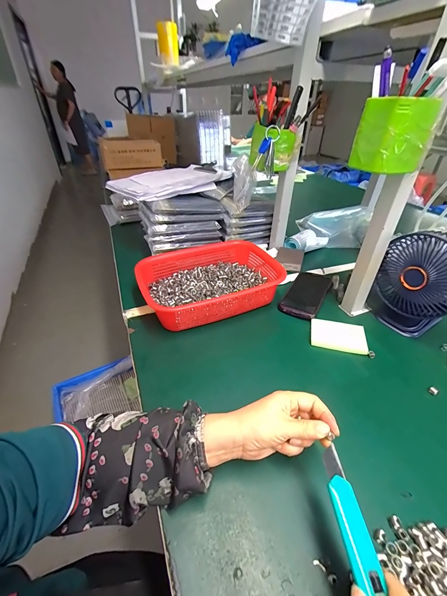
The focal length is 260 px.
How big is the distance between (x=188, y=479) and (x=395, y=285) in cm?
47.0

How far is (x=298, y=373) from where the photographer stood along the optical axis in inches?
17.17

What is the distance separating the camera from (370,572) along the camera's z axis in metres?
0.20

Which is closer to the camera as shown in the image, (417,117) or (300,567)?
(300,567)

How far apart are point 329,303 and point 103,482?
1.646 ft

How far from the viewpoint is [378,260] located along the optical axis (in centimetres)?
48.4

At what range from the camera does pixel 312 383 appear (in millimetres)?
420

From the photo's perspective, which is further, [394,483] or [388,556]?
[394,483]

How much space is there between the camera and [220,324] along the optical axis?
523 mm

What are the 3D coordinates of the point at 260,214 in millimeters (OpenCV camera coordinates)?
(101, -230, 727)

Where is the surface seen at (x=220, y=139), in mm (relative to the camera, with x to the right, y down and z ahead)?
(-21, -1005, 1678)

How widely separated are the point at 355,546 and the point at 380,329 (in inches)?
15.61

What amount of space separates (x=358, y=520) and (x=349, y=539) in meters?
0.02

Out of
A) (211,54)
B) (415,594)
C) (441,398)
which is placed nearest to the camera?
(415,594)

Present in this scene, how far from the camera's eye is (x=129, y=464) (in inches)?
11.02

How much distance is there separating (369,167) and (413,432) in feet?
1.22

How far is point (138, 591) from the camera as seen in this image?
36.8 cm

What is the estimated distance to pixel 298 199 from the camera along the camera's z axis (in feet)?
5.30

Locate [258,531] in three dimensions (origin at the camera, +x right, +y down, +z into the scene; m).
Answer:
(0.036, 0.242, 0.275)

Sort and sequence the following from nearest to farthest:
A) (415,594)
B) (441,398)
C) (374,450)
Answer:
(415,594) → (374,450) → (441,398)

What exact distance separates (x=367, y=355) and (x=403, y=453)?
0.521 feet

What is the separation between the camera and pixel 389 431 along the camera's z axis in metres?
0.37
